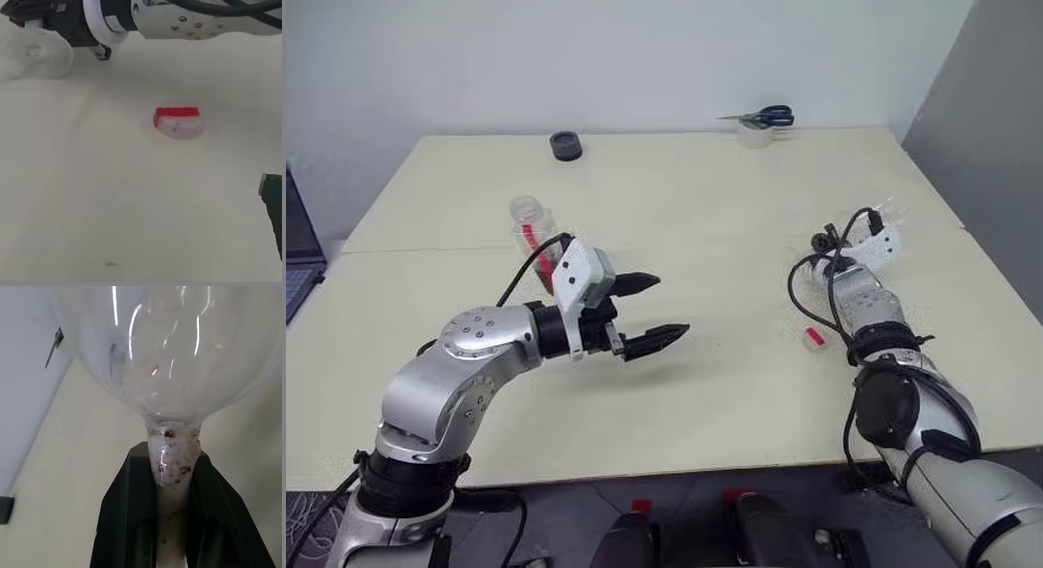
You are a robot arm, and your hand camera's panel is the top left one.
The red cap located at (178,120) has a width of 0.040m.
From where the picture was taken, the red cap located at (178,120) is about 0.339m away.
